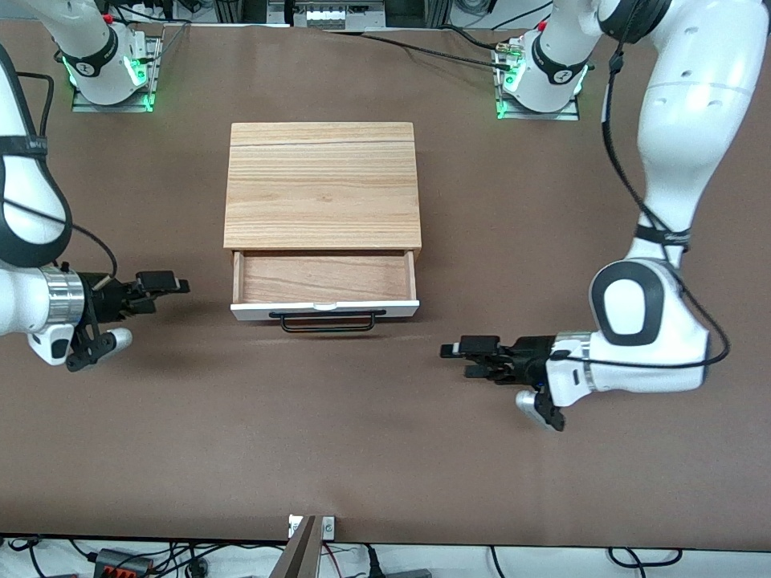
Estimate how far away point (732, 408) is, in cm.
103.5
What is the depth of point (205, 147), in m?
1.232
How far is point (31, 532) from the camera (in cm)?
96.4
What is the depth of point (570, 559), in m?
0.954
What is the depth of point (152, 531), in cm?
96.5
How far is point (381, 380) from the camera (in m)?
1.055
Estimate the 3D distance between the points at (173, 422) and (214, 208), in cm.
47.3
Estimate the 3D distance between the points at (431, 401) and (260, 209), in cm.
50.2
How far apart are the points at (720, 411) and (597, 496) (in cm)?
30.9
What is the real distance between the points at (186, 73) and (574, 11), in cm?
87.2
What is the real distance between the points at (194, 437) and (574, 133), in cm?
109.0
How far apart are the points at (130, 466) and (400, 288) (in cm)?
61.5
